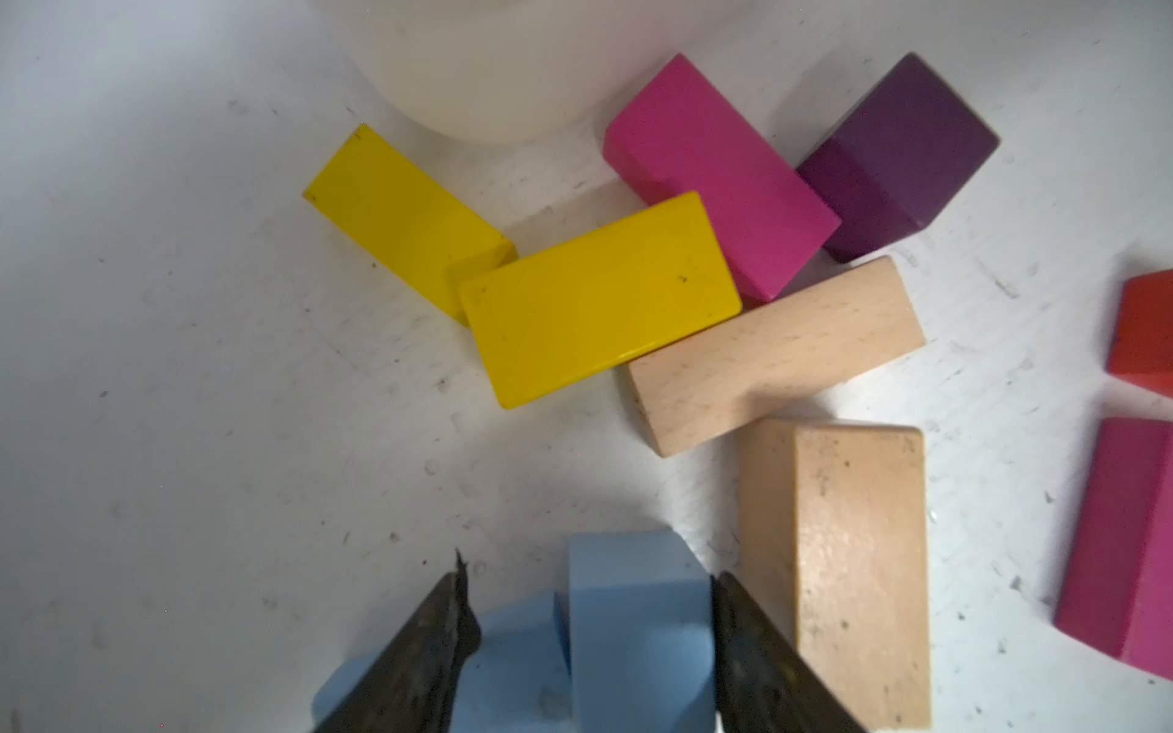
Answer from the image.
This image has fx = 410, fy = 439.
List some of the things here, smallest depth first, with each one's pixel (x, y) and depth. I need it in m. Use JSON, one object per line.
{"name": "natural wood block", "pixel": [833, 543], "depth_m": 0.088}
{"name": "yellow block", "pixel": [543, 323], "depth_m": 0.090}
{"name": "purple block", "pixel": [895, 161], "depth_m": 0.094}
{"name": "natural wood block", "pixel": [708, 384], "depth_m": 0.103}
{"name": "yellow block", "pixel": [387, 204], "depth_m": 0.105}
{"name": "magenta block", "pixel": [679, 135], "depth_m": 0.107}

